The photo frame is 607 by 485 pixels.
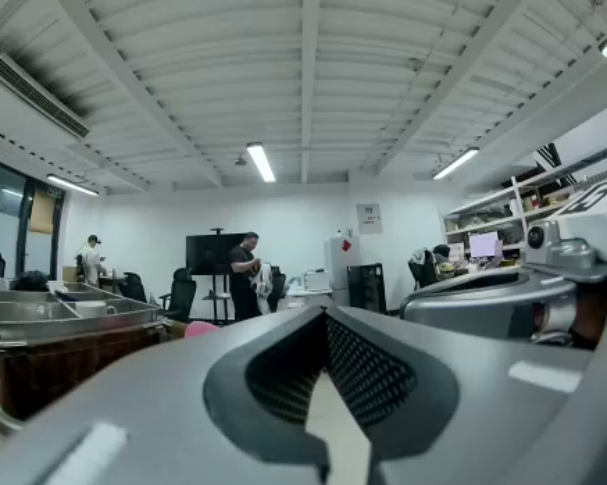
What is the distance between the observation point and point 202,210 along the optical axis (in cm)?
385.1

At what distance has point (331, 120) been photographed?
8.093ft

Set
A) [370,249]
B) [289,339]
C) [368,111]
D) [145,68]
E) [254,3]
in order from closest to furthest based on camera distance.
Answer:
[289,339], [254,3], [145,68], [368,111], [370,249]

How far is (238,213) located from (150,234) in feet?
5.985

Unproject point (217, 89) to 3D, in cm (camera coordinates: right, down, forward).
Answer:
(-100.3, -161.7, 183.5)

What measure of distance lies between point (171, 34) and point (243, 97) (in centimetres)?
104.5

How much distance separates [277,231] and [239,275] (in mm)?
1342

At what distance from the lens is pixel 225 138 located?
267.2 centimetres

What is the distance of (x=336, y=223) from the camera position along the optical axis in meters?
3.863

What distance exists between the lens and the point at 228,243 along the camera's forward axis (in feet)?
12.206

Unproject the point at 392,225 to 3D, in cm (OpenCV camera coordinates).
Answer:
(168.6, -27.4, 376.4)

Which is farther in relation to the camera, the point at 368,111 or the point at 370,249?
the point at 370,249

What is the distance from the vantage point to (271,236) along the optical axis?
3860 mm

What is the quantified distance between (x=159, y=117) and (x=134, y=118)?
0.445 metres

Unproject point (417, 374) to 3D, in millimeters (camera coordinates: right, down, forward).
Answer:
(32, 40, 54)

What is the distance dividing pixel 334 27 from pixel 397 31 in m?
0.643

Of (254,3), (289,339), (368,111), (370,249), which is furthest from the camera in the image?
(370,249)

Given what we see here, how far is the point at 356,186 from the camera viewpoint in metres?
3.862

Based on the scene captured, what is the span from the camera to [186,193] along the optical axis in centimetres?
386.8

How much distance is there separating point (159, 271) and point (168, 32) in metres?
3.767

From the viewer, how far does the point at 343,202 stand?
12.797ft

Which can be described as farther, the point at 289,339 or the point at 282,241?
the point at 282,241
